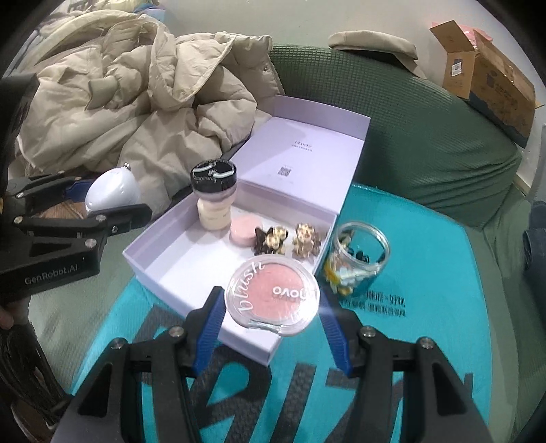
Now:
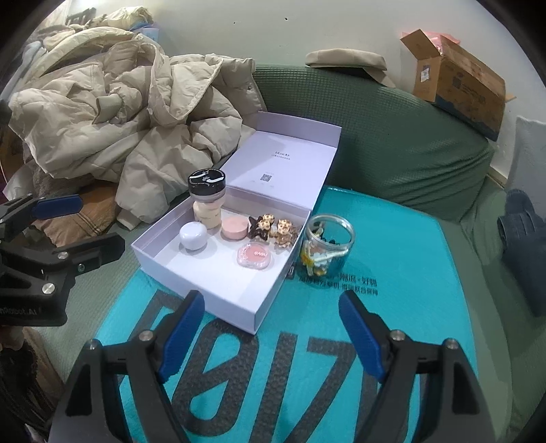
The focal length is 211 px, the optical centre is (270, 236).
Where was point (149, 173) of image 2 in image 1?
[147, 165]
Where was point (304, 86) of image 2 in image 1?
[328, 69]
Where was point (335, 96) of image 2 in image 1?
[363, 83]
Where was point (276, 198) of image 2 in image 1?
[295, 197]
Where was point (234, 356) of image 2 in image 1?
[242, 389]
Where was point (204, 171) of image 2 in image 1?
[210, 163]
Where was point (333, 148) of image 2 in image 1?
[361, 141]
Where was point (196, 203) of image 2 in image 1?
[201, 201]
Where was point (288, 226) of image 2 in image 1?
[310, 232]
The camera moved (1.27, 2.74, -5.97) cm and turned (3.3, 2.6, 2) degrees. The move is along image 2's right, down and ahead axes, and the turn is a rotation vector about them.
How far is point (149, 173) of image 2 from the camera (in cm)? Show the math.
Match in image 1: (147, 165)
Lens distortion: too large to triangulate
Depth by eye ~ 37.0 cm
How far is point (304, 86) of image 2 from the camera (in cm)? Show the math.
Match in image 1: (328, 69)
Lens distortion: too large to triangulate
Depth by eye ~ 42.6 cm
